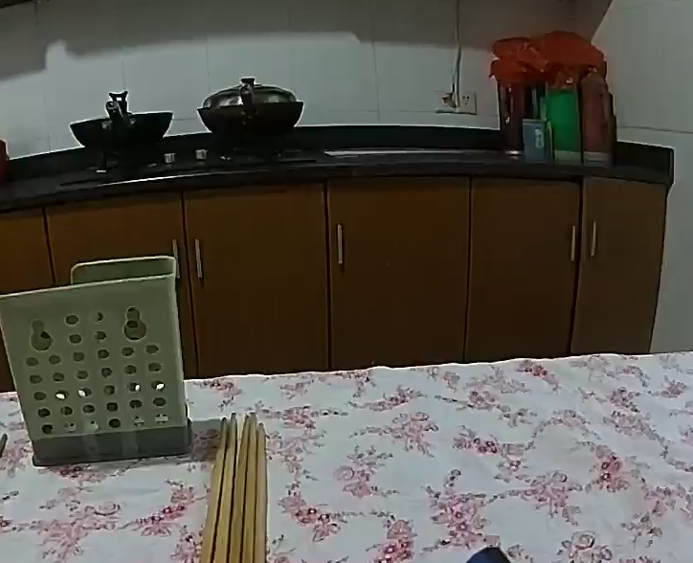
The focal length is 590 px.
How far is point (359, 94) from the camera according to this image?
2.12 metres

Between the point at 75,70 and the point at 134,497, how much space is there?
1.96 m

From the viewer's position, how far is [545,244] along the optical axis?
176.0 cm

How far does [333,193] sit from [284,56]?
2.431 feet

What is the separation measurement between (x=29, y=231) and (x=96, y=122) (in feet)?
1.24

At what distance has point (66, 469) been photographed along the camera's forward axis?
1.317ft

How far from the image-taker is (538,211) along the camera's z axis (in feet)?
5.67

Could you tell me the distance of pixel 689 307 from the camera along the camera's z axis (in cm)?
173.4

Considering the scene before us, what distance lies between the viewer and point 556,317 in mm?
1825

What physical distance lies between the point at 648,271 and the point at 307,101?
132.7cm

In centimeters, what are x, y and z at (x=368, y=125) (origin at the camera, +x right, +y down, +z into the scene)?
(9.6, -57.9, 214.6)

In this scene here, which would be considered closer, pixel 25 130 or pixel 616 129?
pixel 25 130

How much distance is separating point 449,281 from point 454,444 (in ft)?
4.24

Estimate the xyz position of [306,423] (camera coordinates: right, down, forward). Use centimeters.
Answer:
(-3.3, 12.0, 48.9)

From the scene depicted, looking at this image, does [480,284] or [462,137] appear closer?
[480,284]

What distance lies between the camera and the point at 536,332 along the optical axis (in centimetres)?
182.6

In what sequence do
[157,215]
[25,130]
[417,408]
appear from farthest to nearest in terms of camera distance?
[25,130], [157,215], [417,408]

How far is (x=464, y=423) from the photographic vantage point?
496 mm

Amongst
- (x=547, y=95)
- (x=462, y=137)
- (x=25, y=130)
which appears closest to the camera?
(x=25, y=130)

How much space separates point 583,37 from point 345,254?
1.41 metres

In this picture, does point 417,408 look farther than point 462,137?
No

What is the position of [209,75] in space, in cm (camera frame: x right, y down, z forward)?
(-45.5, -75.6, 199.3)

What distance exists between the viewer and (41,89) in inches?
73.72
